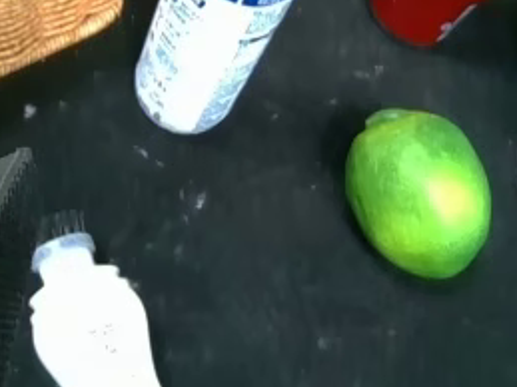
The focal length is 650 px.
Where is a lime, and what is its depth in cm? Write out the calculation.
Pixel: (418, 186)
Opposite edges: (418, 112), (418, 274)
Size in the image = 274 - 112 = 162 px
True size: about 7.5 cm
Distance from the camera = focal length * true size / size in the image = 650 * 7.5 / 162 = 30.1 cm
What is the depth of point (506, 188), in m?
0.37
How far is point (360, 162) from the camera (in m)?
0.30
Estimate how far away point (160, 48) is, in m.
0.28
